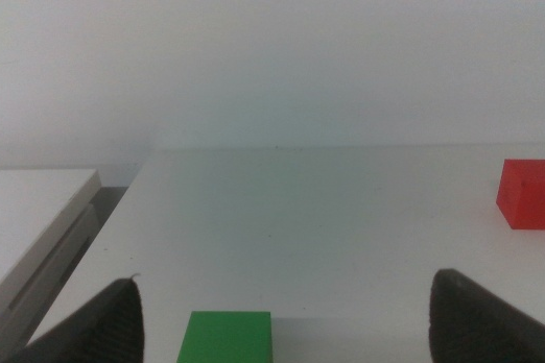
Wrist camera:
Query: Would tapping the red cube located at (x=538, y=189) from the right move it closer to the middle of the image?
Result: yes
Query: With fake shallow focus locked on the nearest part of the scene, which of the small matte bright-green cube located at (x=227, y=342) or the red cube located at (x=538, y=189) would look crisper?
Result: the small matte bright-green cube
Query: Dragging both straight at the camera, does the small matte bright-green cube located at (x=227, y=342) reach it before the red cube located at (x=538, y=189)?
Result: yes
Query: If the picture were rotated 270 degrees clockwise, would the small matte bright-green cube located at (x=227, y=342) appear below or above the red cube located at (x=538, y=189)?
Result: below
